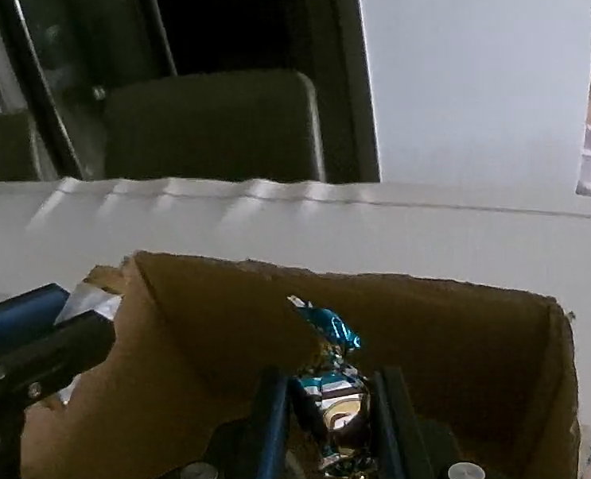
What's the camera depth reading for the spot at pixel (63, 32)?
Answer: 159.4 centimeters.
Tell me the distance from the viewpoint to the spot at pixel (192, 195).
Answer: 60.9 centimeters.
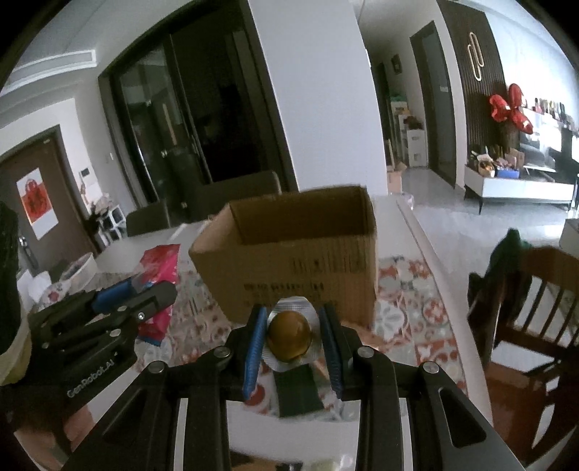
What's the camera depth reading for the spot at pixel (388, 93)?
Answer: 313.8 centimeters.
Tell me the distance from the viewpoint to the spot at pixel (180, 346).
Answer: 32.2 centimeters.
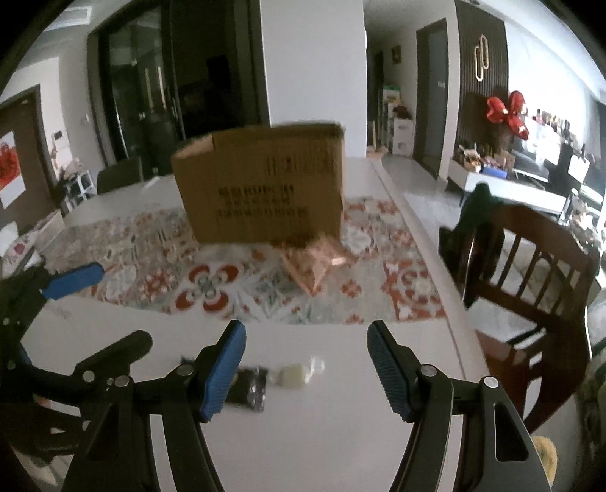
What's the camera depth reading for the spot at pixel (295, 421)?
Answer: 15.9 centimeters.
Tell me the distance from the viewpoint to the spot at pixel (484, 161).
Answer: 156.8 centimeters.
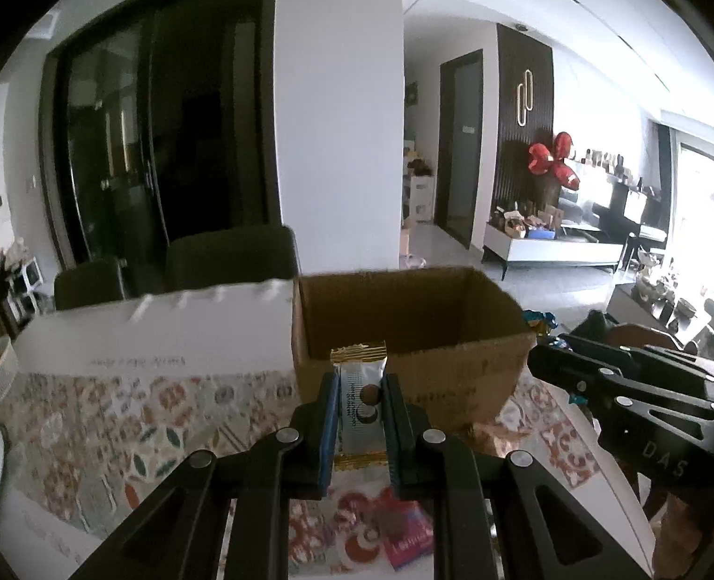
What's the camera depth reading for the spot at pixel (286, 214)?
Answer: 130.5 centimeters.
Tell me the distance from the viewpoint to the spot at pixel (341, 115).
Answer: 112.7 centimeters.
